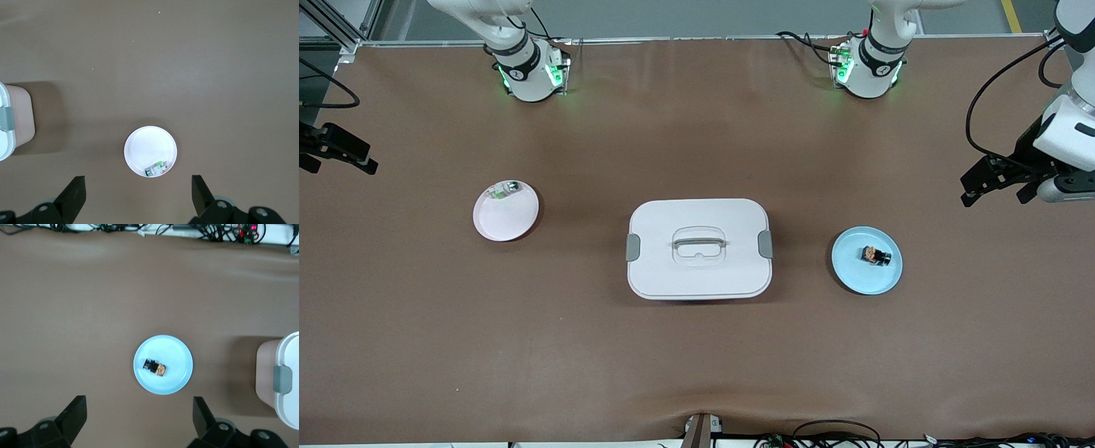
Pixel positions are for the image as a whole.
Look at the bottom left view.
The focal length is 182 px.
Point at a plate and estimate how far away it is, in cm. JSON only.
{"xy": [175, 377], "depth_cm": 57.8}
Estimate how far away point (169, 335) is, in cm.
58.8
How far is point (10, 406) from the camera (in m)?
0.584
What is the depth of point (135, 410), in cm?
58.1
